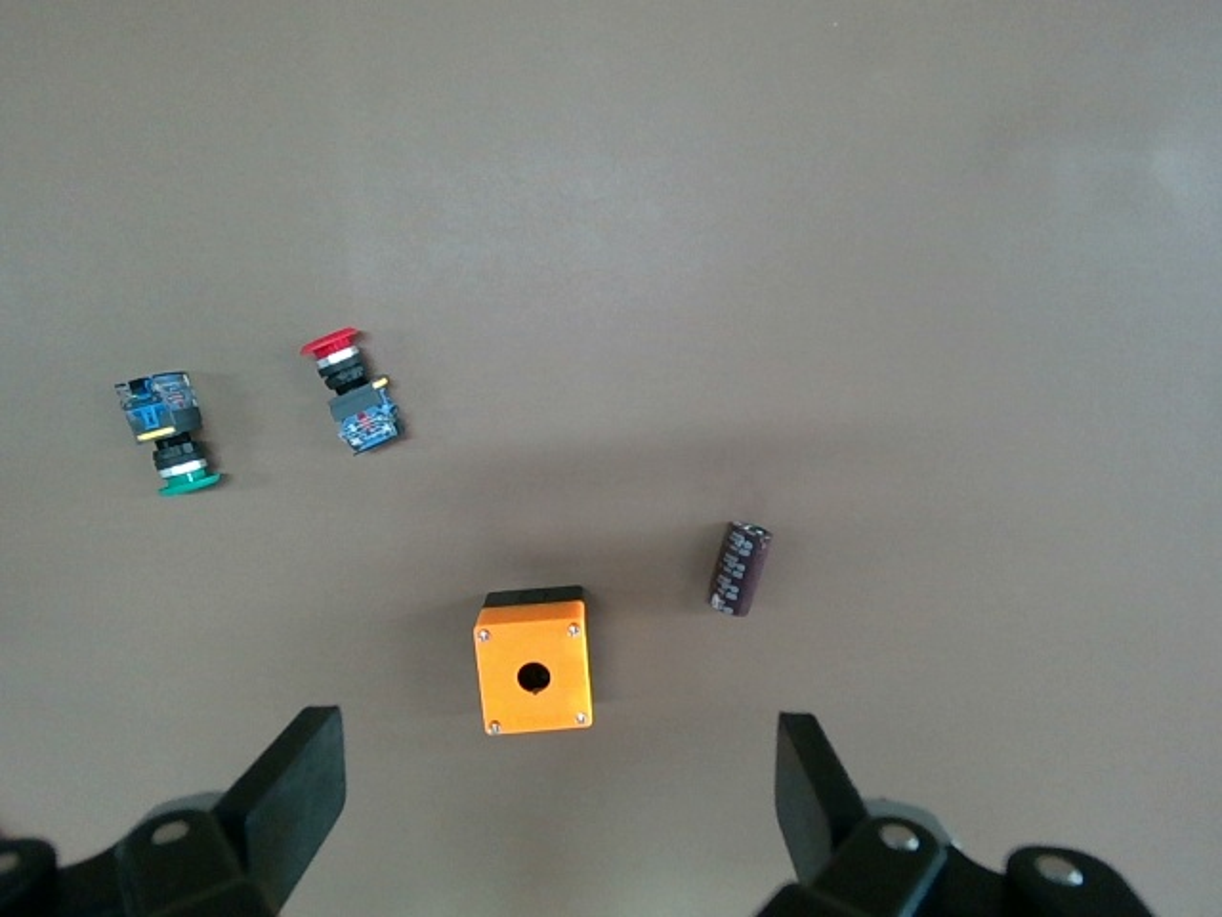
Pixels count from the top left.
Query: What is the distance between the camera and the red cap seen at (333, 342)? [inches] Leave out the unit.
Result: 18.7
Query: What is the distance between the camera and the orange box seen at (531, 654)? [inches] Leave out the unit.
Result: 19.2
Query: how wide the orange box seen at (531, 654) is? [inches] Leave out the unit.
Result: 2.8
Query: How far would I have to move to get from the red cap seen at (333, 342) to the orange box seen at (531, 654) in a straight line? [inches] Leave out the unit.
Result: 9.4
